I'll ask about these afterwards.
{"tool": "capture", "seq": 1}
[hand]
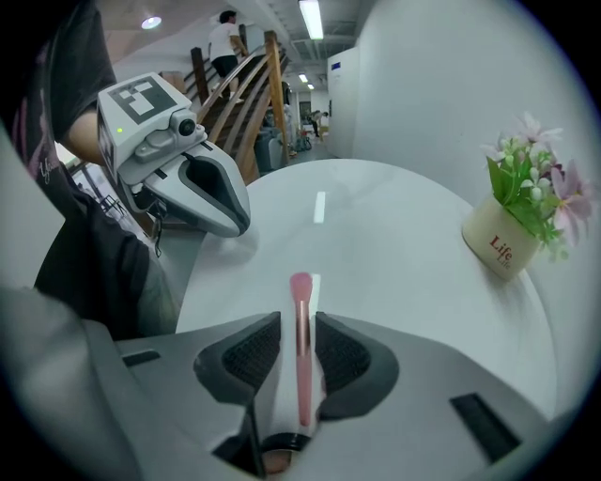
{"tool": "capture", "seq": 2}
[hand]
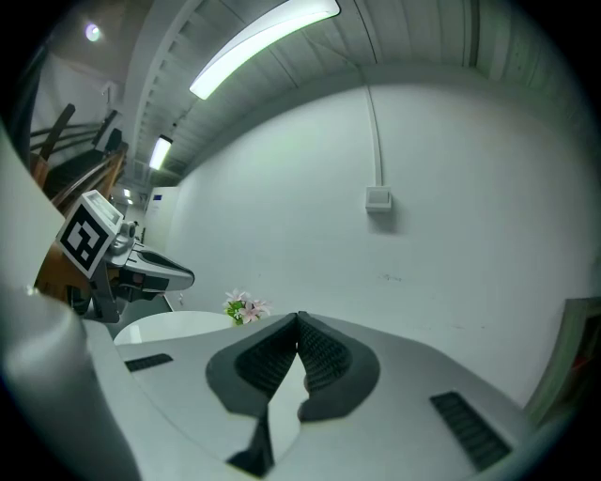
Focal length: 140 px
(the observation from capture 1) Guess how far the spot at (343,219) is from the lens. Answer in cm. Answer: 18.6 cm
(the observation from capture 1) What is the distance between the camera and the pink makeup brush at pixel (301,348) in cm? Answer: 9.3 cm
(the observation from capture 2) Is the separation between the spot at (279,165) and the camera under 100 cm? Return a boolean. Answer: true
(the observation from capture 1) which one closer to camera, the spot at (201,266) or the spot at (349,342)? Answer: the spot at (349,342)
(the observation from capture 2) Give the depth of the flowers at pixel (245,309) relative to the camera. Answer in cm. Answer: 41.6 cm
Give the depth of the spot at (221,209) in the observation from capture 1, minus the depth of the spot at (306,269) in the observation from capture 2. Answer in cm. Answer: -45.2 cm
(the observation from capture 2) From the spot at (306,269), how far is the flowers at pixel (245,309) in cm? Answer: 27.7 cm
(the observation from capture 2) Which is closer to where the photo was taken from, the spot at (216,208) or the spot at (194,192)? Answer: the spot at (216,208)
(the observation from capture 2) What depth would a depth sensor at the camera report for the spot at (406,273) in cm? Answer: 39.0 cm
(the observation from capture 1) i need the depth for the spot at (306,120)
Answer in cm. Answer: 305.0 cm
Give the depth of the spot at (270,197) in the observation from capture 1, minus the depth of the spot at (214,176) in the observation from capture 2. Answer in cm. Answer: -102.8 cm
